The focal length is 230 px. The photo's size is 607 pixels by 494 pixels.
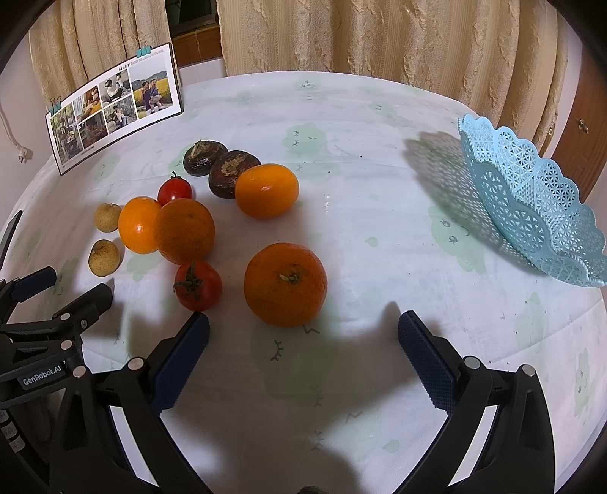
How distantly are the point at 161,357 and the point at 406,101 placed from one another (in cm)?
45.4

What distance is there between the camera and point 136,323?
113 millimetres

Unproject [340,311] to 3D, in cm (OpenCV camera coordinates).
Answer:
(2.1, 3.2, 11.7)

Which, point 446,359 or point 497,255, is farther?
point 497,255

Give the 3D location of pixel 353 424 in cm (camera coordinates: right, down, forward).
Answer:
(2.4, 8.0, 8.3)

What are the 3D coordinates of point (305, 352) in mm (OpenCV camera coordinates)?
(2, 50, 106)

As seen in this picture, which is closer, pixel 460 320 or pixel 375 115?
pixel 460 320

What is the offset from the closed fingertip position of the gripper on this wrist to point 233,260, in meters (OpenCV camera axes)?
(-0.042, -0.030, 0.009)

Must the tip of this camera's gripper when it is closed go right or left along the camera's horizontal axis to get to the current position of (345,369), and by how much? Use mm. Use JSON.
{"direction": "right", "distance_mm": 20}

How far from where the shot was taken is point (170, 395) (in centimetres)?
6.2

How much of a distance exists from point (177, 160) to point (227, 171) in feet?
0.328

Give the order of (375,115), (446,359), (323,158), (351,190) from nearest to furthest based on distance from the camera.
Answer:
1. (446,359)
2. (351,190)
3. (323,158)
4. (375,115)

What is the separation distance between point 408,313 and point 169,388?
0.108 metres

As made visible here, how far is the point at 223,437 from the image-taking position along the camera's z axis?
79mm

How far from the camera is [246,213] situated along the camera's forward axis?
0.488ft

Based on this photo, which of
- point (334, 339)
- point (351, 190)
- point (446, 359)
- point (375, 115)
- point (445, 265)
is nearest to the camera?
point (446, 359)

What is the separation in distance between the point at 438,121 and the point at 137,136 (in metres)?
0.478

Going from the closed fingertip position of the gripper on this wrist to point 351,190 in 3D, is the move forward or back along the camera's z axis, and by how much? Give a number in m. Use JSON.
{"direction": "forward", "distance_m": 0.042}

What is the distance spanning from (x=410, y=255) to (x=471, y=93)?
77.7 centimetres

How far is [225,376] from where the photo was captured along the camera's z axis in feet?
0.325

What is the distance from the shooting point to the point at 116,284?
127 millimetres

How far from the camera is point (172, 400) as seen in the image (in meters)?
0.062

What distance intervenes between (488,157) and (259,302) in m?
0.276

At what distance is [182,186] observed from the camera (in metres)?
0.153

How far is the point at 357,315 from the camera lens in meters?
0.116

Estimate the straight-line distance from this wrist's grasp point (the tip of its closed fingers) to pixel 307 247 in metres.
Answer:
0.040
